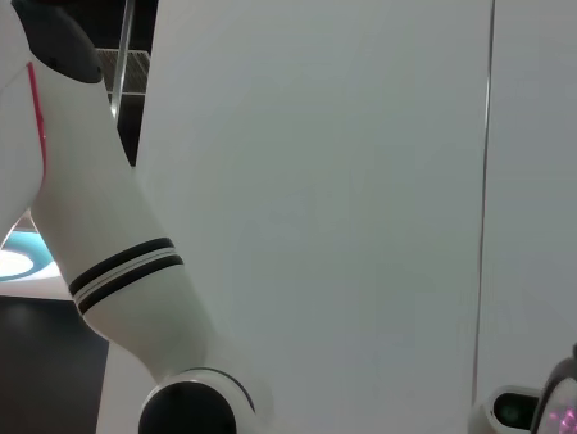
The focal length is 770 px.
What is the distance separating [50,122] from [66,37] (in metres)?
0.051

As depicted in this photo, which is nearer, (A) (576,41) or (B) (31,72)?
(B) (31,72)

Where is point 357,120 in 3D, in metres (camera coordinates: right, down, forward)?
(0.070, -0.100, 0.795)

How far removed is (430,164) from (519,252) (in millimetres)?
125

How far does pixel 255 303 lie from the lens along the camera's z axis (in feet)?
2.516

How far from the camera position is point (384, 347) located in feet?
2.455

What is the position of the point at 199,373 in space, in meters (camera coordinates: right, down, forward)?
(-0.049, 0.085, 0.428)

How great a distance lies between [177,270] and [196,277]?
0.326 meters

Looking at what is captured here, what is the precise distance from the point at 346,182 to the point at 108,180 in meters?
0.382

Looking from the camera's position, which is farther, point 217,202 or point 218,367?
point 217,202

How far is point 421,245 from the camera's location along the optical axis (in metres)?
0.764

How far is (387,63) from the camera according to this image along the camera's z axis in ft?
2.637

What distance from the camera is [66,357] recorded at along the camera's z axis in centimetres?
321.6

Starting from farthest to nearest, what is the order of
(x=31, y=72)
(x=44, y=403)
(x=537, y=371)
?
(x=44, y=403)
(x=537, y=371)
(x=31, y=72)

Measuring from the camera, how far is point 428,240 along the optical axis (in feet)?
2.508

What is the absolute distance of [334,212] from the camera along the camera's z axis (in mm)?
778

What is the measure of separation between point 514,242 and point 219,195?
29.9cm

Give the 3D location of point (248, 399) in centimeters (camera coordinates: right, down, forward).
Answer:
(-2.2, 10.2, 43.3)

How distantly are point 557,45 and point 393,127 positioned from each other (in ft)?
0.620

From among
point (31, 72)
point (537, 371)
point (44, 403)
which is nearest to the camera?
point (31, 72)

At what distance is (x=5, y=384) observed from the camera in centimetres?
321.9

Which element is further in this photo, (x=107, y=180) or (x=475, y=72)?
(x=475, y=72)

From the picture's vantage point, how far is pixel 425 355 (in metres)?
0.744
